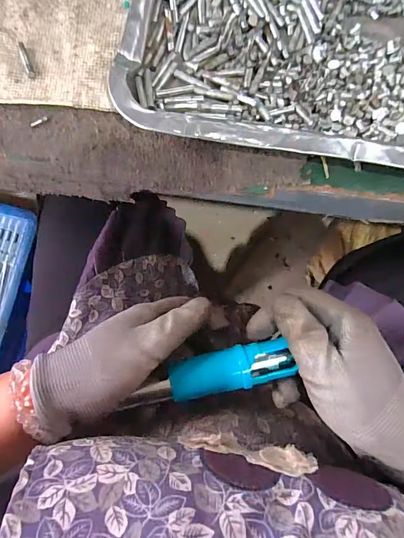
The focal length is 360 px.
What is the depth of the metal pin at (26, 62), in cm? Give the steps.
Edge pixels: (18, 42), (33, 78)
Real size ~ 2.9 cm
Apparent size = sqrt((33 - 18)**2 + (78 - 42)**2) = 39 px
Distance from the camera = focal length * real size / apparent size = 360 * 2.9 / 39 = 26.8 cm
